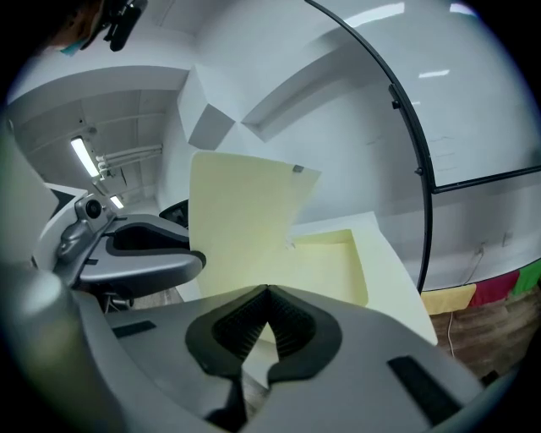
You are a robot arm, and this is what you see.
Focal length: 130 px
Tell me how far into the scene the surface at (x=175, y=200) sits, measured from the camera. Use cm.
approx. 217.7 cm

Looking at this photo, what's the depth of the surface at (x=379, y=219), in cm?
approx. 55.6 cm

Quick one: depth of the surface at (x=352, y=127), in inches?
approx. 18.8 in

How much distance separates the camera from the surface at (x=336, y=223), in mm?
approx. 492 mm

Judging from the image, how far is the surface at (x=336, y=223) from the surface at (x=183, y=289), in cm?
approx. 68.5 cm

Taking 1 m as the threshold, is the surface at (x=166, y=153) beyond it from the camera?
yes

